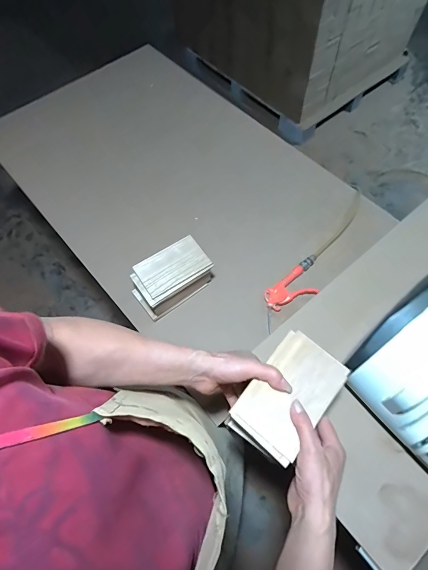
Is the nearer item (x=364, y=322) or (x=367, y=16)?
(x=364, y=322)

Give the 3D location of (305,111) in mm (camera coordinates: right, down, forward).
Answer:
(539, -1024, 2022)

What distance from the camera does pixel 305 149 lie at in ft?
7.221

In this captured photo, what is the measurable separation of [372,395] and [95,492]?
45.5 centimetres

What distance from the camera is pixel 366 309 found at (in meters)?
0.683

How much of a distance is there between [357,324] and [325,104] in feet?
6.313

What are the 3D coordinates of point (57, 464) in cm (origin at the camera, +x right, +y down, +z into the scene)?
(-9.9, 11.4, 21.7)

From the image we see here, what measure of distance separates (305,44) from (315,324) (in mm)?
1714

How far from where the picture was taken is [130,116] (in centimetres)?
136.6

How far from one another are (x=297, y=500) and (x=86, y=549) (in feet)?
1.054

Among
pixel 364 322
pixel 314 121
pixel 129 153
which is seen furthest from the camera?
pixel 314 121

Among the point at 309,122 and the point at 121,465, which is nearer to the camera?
the point at 121,465

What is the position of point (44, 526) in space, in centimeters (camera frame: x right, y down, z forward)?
(-8.9, 12.8, 18.0)

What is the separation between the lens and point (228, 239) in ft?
4.625

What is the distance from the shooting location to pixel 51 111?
4.082ft

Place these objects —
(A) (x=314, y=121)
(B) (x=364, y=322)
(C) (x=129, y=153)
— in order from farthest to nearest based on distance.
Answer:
(A) (x=314, y=121) → (C) (x=129, y=153) → (B) (x=364, y=322)

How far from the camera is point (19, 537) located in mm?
165

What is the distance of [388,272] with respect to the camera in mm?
721

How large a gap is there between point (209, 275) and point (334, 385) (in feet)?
1.365

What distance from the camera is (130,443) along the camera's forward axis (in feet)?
1.035

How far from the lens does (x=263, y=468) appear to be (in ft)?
4.306

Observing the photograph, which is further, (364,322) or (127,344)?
(364,322)

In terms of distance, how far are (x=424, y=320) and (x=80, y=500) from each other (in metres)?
0.508
